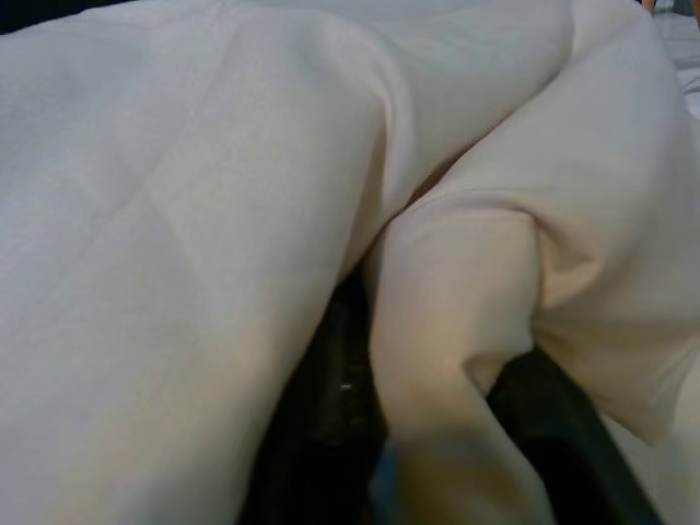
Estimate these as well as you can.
Query: Tell me the distance from the viewpoint to point <118, 127>. I need it in meters.
Result: About 0.09 m.
Query: How far off is point <498, 205> from whoever took this picture in meters?
Result: I'd estimate 0.07 m.
Query: How far from the camera would you say point <510, 103> is in meters?
Result: The camera is 0.09 m from point <510, 103>.
Query: What is the depth value of point <558, 368> in meters?
Result: Point <558, 368> sits about 0.06 m away.
Query: Estimate depth: point <500, 315>. I need it in meters.
Result: Roughly 0.06 m from the viewpoint.
Query: Between point <313, 112> and point <500, 315>, how far is it in meters?
Result: Close to 0.04 m.
